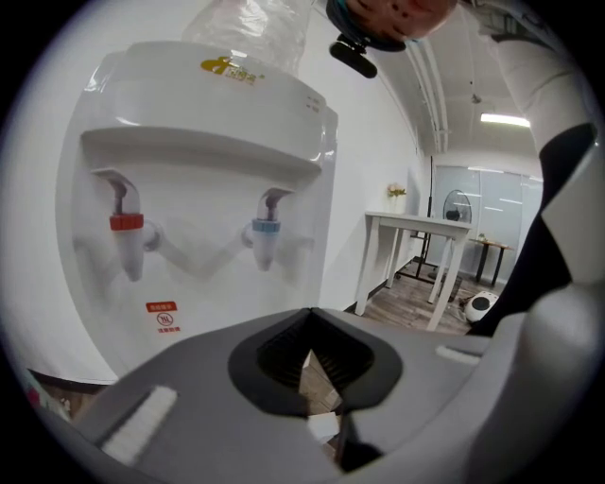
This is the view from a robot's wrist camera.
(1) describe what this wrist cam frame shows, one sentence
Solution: A gripper is in front of a white water dispenser with two taps, with a person leaning in at the top and a room with tables and a fan in the background.
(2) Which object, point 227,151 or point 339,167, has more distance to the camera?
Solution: That's point 339,167.
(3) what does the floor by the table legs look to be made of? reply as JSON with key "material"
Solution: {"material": "wood or wood-look planks"}
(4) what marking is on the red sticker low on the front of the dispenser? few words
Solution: a circular prohibition-style symbol with red text
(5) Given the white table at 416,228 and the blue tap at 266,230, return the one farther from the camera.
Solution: Farther: the white table
